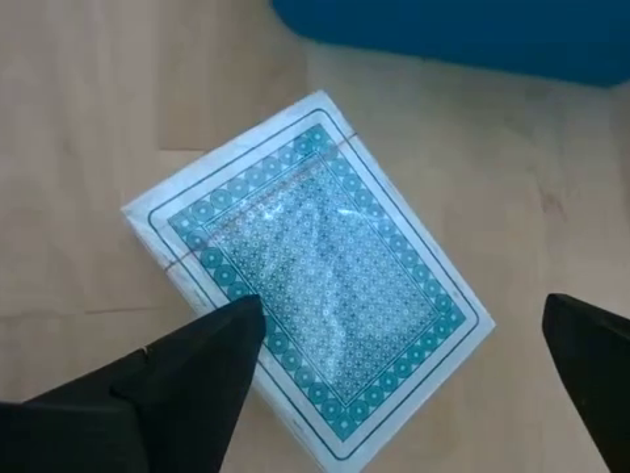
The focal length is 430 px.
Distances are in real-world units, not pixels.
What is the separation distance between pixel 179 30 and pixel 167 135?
32 mm

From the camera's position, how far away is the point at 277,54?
0.427 ft

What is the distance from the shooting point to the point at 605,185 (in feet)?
0.497

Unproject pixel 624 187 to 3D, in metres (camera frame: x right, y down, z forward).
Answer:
(0.121, -0.019, 0.154)

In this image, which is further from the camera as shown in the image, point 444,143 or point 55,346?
point 444,143

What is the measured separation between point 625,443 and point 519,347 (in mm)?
63

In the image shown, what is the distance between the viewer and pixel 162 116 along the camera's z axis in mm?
120

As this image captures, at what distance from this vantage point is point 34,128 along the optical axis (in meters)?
0.113

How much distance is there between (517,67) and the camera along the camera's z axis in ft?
0.483

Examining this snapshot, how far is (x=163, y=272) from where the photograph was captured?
0.114m

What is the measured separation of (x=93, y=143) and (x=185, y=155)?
22mm

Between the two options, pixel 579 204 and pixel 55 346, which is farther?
pixel 579 204

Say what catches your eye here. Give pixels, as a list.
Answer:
- teal card deck (311, 256)

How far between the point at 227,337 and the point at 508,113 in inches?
4.86

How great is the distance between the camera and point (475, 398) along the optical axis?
127 millimetres

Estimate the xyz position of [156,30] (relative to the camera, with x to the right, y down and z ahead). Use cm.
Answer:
(-4.4, -5.7, 12.3)

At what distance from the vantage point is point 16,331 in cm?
10.5
